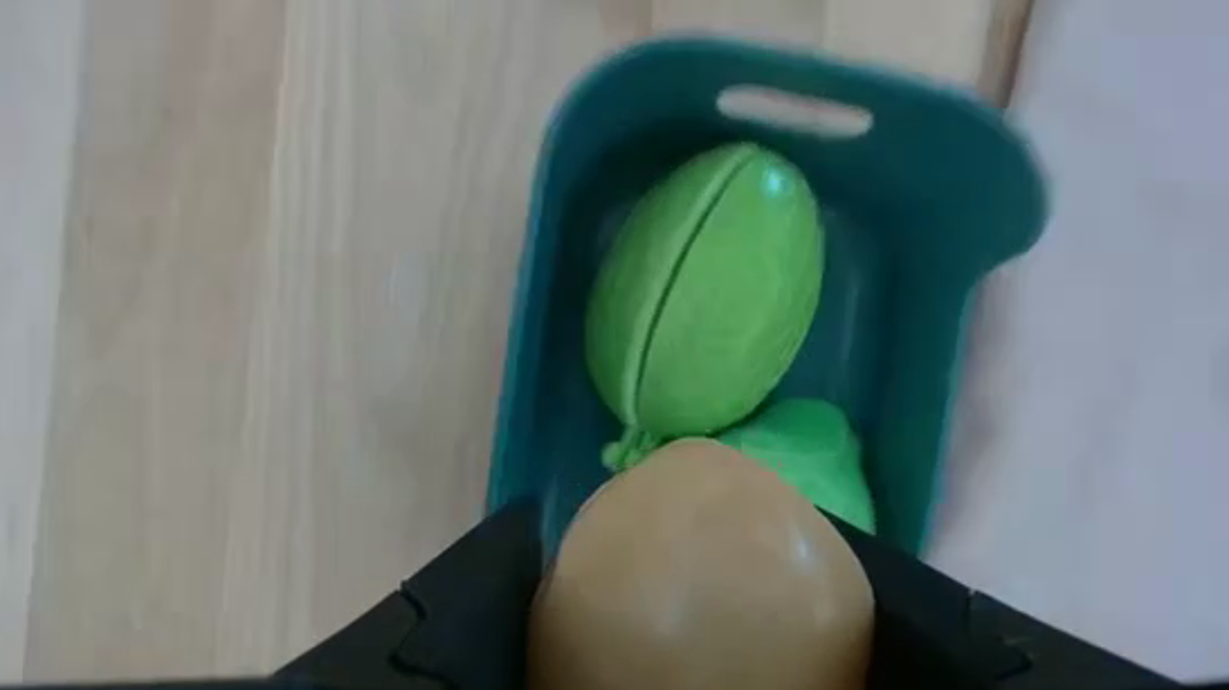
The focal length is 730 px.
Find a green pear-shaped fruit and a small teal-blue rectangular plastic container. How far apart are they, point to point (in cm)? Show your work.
Green pear-shaped fruit: pixel (711, 277), depth ≈ 16.0 cm
Small teal-blue rectangular plastic container: pixel (924, 183), depth ≈ 16.3 cm
Offset across the image ≈ 5.3 cm
Depth offset = 16.3 − 16.0 = 0.3 cm
Total distance = √(offset across the image² + depth offset²) = √(5.3² + 0.3²) = 5.3 cm
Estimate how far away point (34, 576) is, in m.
0.184
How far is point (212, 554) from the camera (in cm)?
18.8
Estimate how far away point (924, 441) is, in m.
0.173
